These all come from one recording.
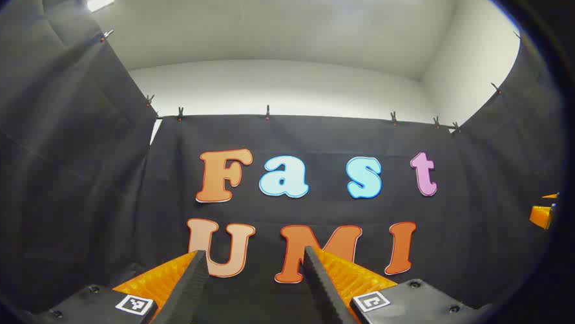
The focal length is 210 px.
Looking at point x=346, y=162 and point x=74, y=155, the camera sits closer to point x=74, y=155.
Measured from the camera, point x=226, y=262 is 29 inches away.
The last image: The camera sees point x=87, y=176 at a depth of 19 inches.
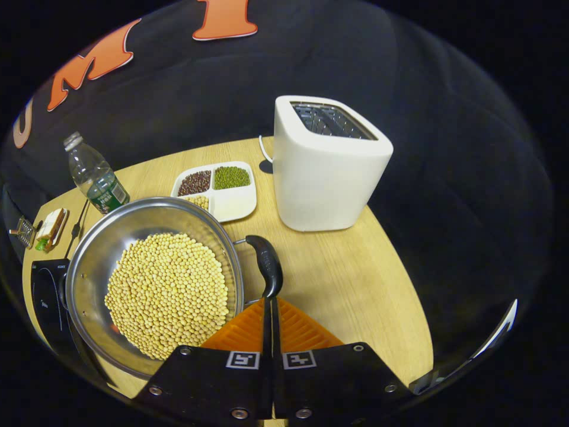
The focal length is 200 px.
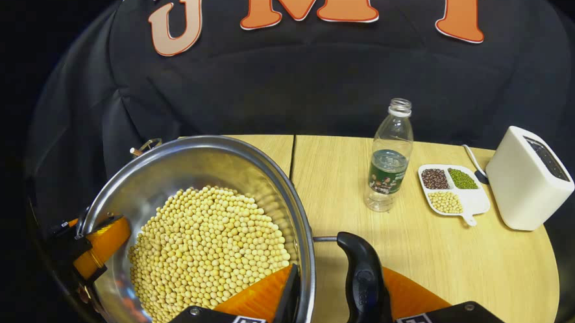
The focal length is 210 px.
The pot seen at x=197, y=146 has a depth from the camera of 8 inches.
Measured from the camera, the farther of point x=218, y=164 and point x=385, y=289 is point x=218, y=164.
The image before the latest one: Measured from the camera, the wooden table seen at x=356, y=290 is 8 inches away.
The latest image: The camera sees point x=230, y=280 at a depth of 6 inches.
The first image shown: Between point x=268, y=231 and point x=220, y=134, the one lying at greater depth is point x=220, y=134.
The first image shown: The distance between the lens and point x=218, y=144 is 38 inches.
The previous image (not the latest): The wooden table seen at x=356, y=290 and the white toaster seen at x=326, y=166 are 7 inches apart.
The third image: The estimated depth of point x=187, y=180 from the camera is 9 inches.
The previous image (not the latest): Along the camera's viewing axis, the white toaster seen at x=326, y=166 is 7 inches out.
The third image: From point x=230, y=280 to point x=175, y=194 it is 6 inches.
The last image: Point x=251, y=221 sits 8 inches from the camera.
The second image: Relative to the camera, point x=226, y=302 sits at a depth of 7 inches.
